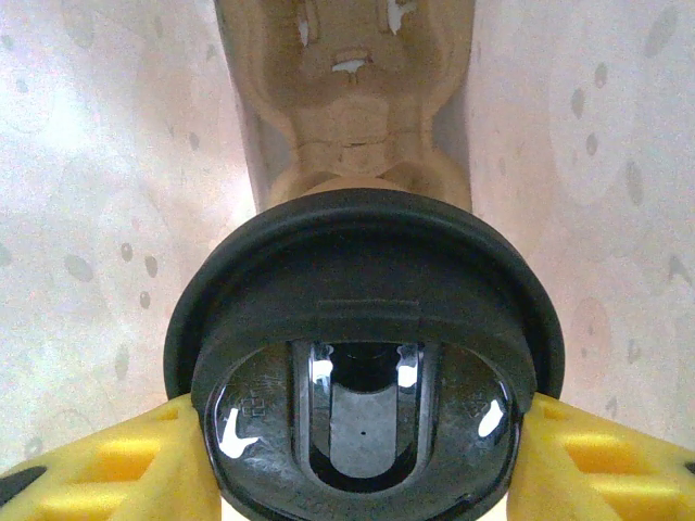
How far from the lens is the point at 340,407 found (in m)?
0.079

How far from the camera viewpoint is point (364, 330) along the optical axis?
0.226ft

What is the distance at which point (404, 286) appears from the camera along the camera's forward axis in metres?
0.074

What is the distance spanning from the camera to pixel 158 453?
0.067 m

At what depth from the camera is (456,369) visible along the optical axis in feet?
0.251

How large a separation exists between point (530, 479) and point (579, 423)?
0.013 metres

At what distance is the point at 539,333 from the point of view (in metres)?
0.090

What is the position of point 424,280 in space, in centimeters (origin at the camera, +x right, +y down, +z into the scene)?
(1.3, 0.3, 7.6)

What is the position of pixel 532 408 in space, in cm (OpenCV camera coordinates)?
(3.4, 2.8, 8.0)

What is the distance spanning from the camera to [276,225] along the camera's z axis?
3.22 inches

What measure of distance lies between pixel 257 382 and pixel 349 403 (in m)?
0.017

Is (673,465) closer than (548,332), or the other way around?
(673,465)

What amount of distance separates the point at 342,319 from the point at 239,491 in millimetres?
45

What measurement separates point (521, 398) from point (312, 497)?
0.046 meters

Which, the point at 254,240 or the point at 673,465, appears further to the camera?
the point at 254,240

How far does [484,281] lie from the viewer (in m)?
0.084

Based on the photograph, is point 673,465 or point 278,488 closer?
point 673,465

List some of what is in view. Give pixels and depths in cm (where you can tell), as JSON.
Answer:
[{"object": "takeout coffee", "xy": [364, 315], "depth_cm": 6.9}, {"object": "tan pulp cup carrier", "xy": [348, 109]}]
